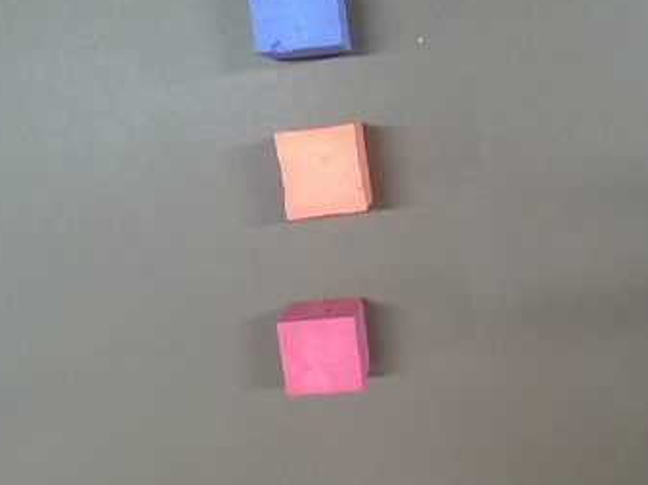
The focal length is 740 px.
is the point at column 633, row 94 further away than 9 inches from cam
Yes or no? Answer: Yes
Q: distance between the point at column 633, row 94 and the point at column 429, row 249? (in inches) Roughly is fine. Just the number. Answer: 8
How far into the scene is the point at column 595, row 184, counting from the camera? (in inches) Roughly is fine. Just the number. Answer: 22
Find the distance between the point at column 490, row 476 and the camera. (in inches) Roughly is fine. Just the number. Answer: 24
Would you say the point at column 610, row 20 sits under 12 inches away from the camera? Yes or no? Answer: No
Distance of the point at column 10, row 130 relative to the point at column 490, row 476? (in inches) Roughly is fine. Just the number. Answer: 19
